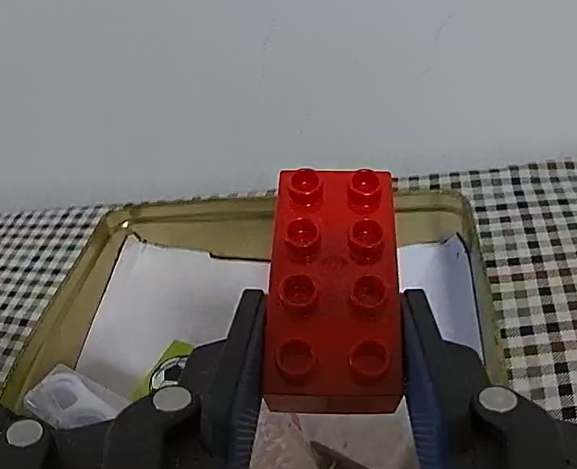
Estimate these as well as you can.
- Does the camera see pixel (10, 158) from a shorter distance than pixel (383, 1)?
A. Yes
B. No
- B.
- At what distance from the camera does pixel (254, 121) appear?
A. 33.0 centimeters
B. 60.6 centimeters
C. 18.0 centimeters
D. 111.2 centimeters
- A.
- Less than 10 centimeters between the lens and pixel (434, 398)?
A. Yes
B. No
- A.
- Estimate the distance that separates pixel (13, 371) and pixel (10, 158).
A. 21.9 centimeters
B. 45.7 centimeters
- A.
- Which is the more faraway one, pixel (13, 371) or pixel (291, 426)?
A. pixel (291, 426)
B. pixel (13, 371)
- B.
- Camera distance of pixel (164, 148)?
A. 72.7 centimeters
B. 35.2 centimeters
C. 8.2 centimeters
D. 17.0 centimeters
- B.
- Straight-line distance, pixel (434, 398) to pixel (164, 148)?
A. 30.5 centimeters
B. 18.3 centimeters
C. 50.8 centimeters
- A.
